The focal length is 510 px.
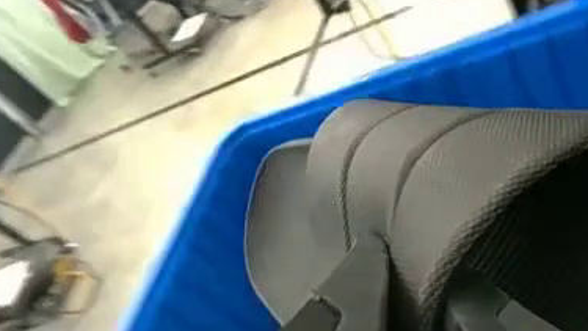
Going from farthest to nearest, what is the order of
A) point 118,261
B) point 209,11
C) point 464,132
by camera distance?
point 209,11, point 118,261, point 464,132

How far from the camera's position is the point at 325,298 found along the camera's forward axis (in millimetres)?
74

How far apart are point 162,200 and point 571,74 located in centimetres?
263.6

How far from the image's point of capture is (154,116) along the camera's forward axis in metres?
3.806

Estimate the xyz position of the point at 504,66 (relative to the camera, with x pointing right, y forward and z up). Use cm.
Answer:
(17.1, 39.7, 8.0)

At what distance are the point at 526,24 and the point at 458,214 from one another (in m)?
0.351

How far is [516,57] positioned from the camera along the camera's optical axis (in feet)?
1.274

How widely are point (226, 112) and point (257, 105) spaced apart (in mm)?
278

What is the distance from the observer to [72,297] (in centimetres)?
266.0

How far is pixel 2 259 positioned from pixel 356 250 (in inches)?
144.32

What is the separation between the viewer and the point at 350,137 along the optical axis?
0.142 metres

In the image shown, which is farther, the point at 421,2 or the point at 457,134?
the point at 421,2

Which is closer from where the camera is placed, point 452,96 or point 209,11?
point 452,96

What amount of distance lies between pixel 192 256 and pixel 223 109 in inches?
110.52

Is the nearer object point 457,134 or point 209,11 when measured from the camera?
point 457,134

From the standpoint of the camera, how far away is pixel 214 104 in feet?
10.967

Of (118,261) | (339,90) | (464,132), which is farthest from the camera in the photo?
(118,261)

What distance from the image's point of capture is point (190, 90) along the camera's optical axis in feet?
12.370

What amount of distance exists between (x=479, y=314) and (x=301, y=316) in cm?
2.4

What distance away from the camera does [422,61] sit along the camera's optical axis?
1.388 feet

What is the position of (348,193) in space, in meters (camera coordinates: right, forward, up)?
(0.014, 0.128, -0.007)

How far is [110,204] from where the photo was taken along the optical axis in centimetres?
317.7

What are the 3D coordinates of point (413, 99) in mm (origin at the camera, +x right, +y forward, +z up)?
(106, 443, 59)
